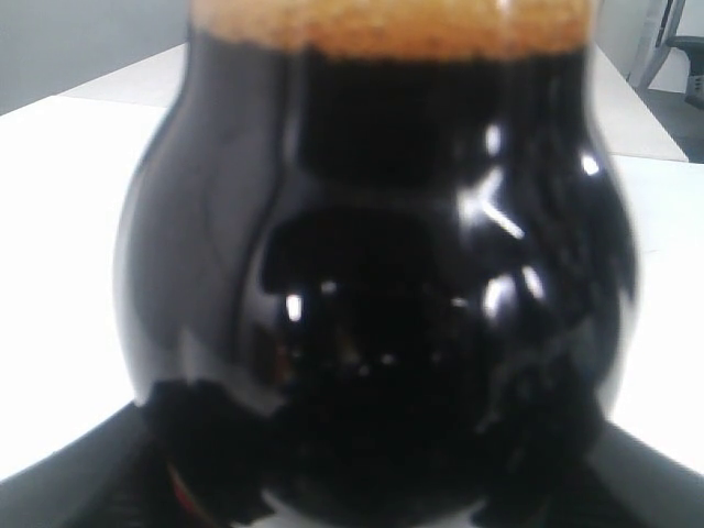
The camera is separated from point (548, 480) by 8.2 cm.
The distance from the camera to point (669, 322) is 30.6 cm.
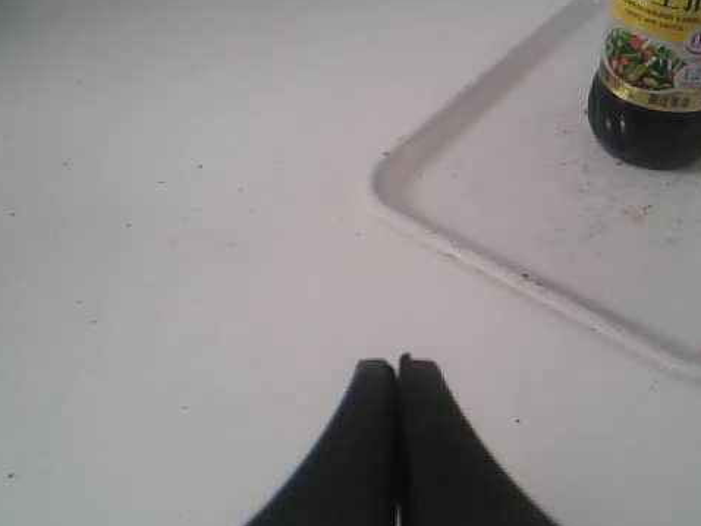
The camera is separated from point (402, 142) by 36.0 cm.
The distance from the camera to point (31, 523) is 25.3 cm.
